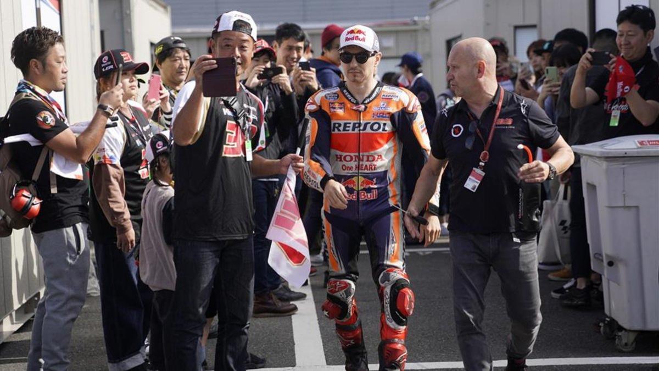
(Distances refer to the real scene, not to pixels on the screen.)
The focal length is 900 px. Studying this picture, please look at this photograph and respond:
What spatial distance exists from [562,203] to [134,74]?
439cm

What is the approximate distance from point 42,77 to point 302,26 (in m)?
18.6

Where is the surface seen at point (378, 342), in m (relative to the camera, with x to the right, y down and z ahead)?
(0.36, 1.15, 6.58)

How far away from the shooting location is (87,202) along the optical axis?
5.45 metres

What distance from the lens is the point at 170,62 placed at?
22.2ft

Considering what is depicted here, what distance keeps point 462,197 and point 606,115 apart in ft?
8.14

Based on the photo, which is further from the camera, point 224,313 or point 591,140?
point 591,140

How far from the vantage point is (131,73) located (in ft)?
18.4

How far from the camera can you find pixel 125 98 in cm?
553

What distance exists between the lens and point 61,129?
16.7ft

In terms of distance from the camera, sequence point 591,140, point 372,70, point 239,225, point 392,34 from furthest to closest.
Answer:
point 392,34, point 591,140, point 372,70, point 239,225

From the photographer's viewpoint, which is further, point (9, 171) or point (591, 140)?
point (591, 140)

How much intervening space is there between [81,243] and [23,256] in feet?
6.94

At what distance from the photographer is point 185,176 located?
466 cm

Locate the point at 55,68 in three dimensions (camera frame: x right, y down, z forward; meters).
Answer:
(-1.60, -0.68, 5.24)

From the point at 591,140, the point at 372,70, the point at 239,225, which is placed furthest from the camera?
the point at 591,140

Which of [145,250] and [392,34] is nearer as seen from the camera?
[145,250]

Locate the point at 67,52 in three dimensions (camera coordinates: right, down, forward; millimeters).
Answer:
(-2592, -1314, 8898)

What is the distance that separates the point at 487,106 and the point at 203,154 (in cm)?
162

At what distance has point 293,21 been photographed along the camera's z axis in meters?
26.2

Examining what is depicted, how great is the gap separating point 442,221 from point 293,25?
15.9 feet

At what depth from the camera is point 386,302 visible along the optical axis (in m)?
5.35

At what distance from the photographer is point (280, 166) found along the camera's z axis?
500cm
